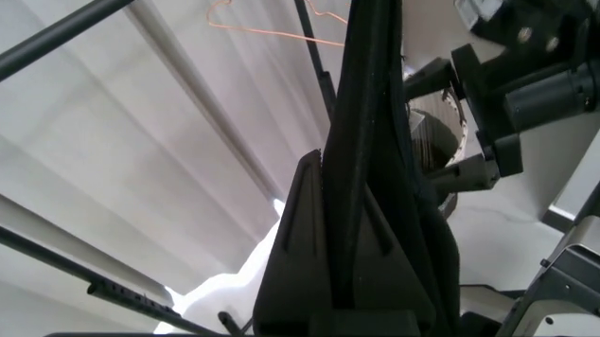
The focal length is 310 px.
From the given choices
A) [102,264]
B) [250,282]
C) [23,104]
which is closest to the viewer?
[23,104]

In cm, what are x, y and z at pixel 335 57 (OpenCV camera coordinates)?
(14.1, -44.1, 122.2)

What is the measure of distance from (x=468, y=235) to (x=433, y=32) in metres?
1.040

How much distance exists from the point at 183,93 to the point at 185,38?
153mm

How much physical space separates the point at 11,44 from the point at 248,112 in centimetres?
61.3

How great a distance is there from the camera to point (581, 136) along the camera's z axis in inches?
52.18

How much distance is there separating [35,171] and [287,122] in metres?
0.772

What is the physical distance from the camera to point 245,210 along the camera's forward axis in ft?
4.171

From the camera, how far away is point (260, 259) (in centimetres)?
137.4

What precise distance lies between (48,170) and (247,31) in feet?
2.146

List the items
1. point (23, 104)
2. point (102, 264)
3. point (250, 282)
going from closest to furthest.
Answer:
point (23, 104) → point (102, 264) → point (250, 282)

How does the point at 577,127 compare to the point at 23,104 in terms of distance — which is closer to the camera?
the point at 23,104

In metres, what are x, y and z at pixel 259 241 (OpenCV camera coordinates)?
(-0.181, 0.332, 1.395)

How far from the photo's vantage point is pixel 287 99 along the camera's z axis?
1145 mm

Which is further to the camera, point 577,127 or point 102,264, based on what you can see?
point 577,127

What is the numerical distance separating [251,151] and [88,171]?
52.9cm

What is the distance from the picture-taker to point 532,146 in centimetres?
136.2

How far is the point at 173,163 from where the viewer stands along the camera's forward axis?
0.967 meters

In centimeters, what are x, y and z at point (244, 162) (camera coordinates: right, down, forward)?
(-21.1, -2.3, 118.1)

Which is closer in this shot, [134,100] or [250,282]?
[134,100]

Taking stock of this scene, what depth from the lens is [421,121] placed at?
1267mm

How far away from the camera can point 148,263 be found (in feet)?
3.582

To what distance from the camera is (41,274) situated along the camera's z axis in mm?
856
